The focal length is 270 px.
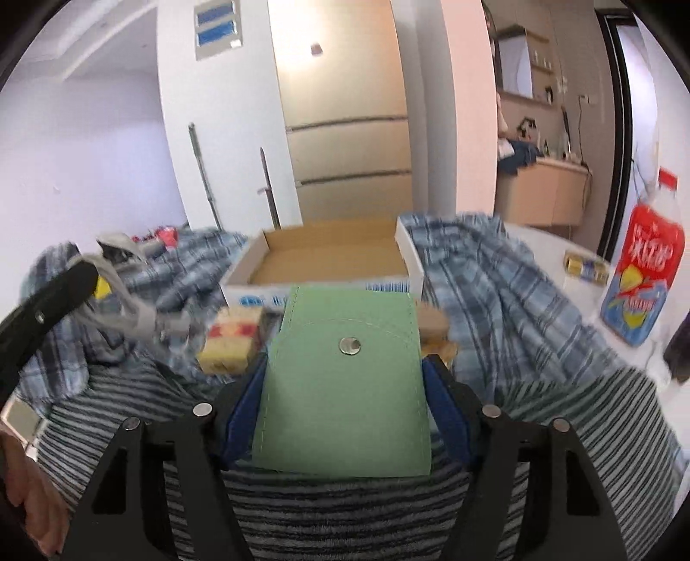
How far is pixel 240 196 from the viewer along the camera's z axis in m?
1.605

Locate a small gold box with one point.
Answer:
[587, 266]

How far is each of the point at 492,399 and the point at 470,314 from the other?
12.7 centimetres

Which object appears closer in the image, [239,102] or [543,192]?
[543,192]

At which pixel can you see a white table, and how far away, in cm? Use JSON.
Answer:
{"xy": [539, 246], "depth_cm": 40.2}

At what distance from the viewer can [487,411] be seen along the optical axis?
7.2cm

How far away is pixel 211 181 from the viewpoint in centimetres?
152.6

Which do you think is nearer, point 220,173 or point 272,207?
point 272,207

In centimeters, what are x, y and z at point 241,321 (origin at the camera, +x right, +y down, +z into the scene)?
(-11.1, 3.6, 27.2)

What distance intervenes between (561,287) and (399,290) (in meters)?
0.263

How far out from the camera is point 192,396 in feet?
0.635

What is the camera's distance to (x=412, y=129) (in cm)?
140.2

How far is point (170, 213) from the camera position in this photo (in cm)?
284.5

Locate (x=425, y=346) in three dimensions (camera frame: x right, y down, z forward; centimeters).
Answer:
(7.0, 5.0, 21.7)

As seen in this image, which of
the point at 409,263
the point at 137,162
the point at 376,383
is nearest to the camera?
the point at 376,383

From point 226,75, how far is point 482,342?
1855 millimetres

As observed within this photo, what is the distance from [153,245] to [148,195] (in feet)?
9.608

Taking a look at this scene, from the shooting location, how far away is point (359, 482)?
12.8cm

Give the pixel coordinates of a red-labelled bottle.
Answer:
[647,276]

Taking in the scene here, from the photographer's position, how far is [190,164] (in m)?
1.441
